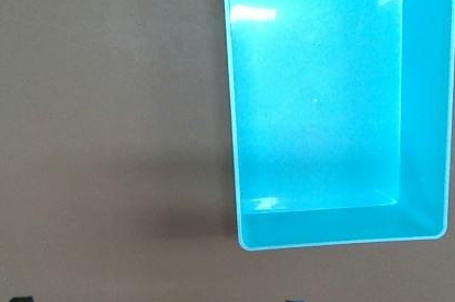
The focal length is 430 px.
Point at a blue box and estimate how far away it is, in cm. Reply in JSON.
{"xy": [430, 90], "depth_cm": 49.2}
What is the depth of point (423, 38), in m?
0.498
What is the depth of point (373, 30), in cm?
54.0
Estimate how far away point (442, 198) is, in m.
0.485
